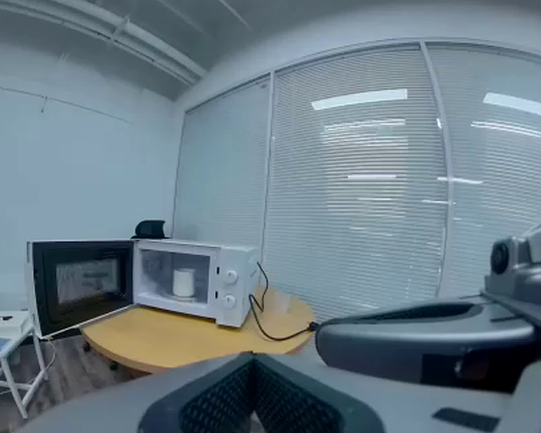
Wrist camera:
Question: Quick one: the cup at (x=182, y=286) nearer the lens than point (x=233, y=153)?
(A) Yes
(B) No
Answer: (A)

